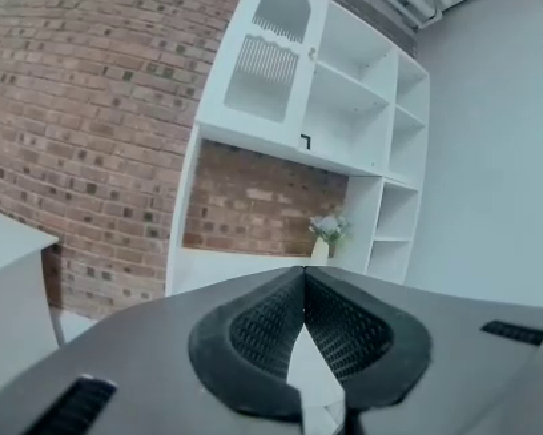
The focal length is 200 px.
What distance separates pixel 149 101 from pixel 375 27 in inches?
57.78

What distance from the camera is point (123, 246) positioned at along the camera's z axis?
0.771 m

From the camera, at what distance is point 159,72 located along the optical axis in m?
0.640

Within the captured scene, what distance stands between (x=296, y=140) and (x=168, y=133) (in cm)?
52.6

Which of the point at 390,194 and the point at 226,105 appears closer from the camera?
the point at 226,105

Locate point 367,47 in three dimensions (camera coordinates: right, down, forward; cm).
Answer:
(44.3, -78.6, 64.9)

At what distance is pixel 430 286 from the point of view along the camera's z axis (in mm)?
1034

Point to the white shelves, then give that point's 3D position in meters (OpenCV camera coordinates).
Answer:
(322, 103), at (0.229, -0.521, 0.796)

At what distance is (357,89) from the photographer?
627mm

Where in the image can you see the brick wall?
(61,81)

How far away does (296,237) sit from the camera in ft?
3.243

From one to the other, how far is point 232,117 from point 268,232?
56.5 centimetres

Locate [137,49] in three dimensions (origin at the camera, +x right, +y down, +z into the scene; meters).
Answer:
(-0.595, -0.644, 0.582)

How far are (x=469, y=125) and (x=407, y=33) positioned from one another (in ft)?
3.174

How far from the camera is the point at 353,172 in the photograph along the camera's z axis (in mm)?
786

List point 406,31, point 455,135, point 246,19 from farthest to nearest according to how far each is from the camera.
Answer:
1. point 406,31
2. point 455,135
3. point 246,19

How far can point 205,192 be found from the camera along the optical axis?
2.675 ft

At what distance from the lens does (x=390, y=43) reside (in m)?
0.584

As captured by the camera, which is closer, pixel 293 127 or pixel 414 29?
pixel 293 127
